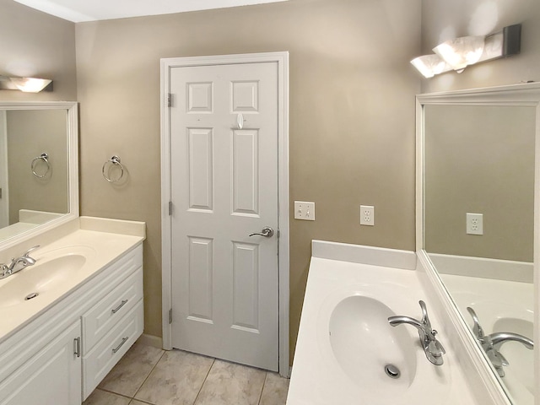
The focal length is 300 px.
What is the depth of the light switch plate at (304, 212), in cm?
187.7
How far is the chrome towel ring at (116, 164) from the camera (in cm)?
218.2
